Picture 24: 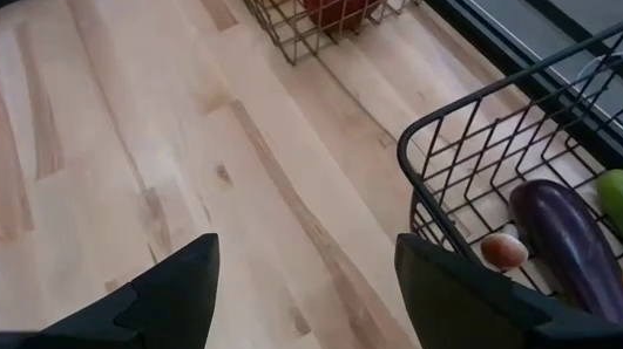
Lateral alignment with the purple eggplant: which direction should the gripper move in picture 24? Right
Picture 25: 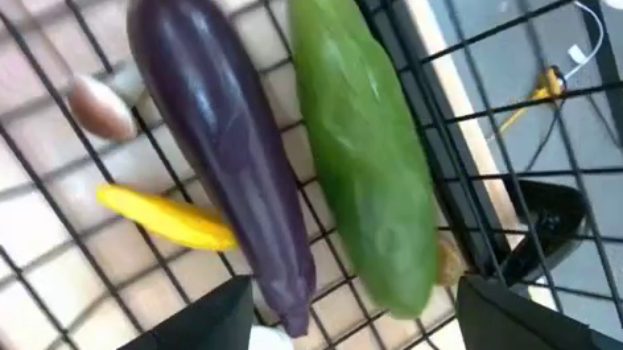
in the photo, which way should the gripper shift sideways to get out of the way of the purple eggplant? Right
